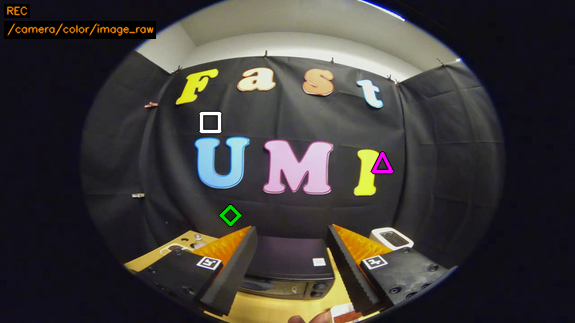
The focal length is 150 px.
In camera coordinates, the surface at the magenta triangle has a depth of 77.6 cm.
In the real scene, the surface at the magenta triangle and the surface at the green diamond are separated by 95.2 cm, point to point.
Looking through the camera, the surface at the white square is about 73.3 cm away.
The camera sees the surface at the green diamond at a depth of 71.3 cm.
